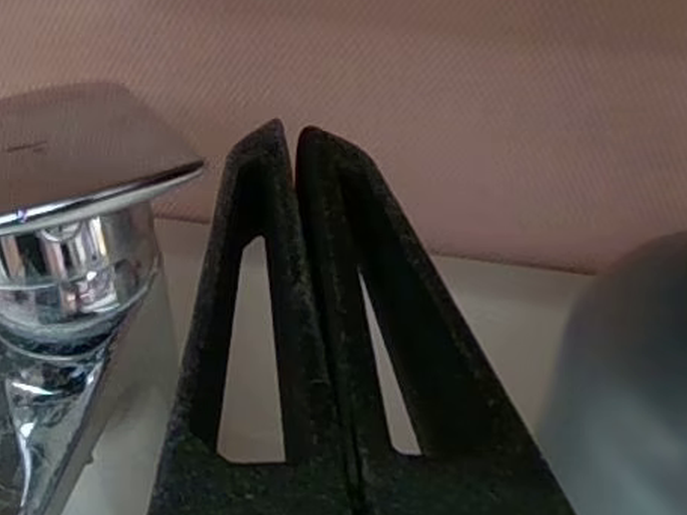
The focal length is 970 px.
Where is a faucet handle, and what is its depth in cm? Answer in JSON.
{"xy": [54, 158], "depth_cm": 18.7}
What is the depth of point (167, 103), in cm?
25.4
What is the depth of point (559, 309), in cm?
25.0
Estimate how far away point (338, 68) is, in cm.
23.5
